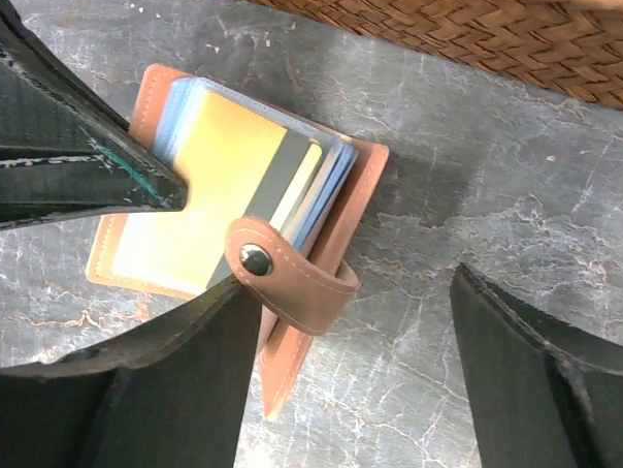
From the viewpoint of this photo, the brown woven divided basket located at (613, 38) is 12.0 centimetres away.
To be in line with the brown woven divided basket located at (613, 38), the fingertips should slide 7.0 centimetres right.
